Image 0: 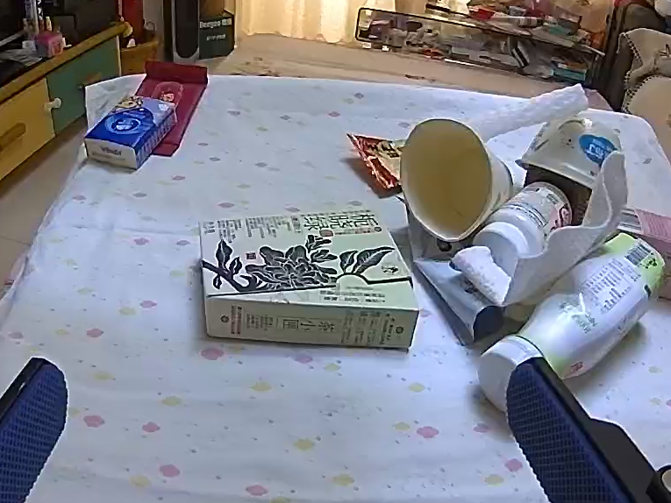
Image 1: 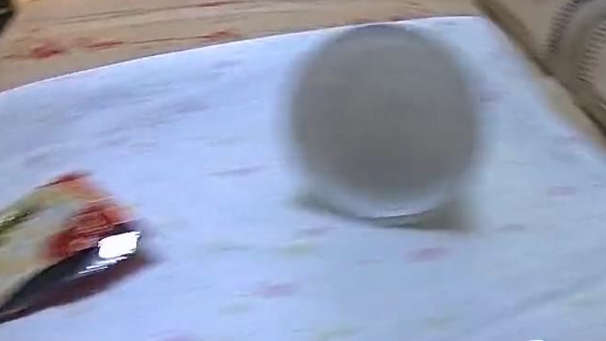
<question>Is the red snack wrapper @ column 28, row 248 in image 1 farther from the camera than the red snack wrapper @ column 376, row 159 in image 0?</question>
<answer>no</answer>
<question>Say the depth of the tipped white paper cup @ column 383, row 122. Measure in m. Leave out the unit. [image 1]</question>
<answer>0.26</answer>
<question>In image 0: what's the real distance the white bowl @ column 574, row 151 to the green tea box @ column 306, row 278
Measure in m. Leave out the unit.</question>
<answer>0.24</answer>
